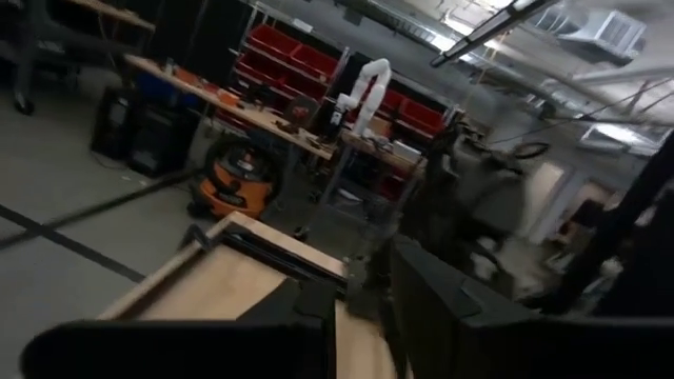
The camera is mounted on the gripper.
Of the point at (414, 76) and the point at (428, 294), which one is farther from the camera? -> the point at (414, 76)
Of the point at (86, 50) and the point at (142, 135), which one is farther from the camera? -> the point at (86, 50)
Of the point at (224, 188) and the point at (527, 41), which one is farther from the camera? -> the point at (527, 41)
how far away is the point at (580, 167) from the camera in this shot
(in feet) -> 16.6 ft
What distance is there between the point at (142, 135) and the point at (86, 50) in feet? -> 4.7 ft
